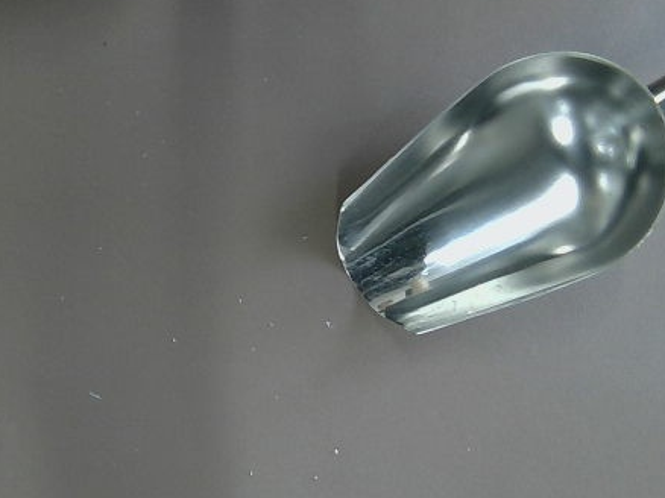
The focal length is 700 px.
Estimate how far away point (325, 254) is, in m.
0.338
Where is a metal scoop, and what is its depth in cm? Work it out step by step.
Pixel: (506, 189)
Opposite edges: (510, 62), (644, 237)
Span in the image = sqrt((644 - 510)^2 + (237 - 62)^2) = 220 px
True span: about 9.5 cm
Distance from the camera = focal length * true span / span in the image = 700 * 9.5 / 220 = 30.2 cm
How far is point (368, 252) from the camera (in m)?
0.327
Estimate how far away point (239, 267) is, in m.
0.339
